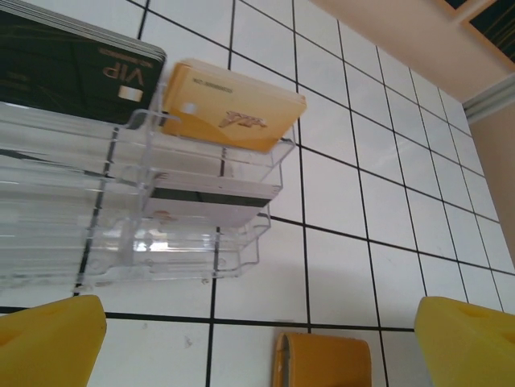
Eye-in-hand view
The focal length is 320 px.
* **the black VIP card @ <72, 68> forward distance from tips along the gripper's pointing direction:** 10 cm
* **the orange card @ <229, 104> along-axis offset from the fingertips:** 14 cm
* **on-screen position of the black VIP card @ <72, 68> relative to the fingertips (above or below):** Above
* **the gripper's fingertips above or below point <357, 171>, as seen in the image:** Below
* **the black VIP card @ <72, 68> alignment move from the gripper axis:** 9 cm left / 6 cm up
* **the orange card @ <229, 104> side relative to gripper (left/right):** Left
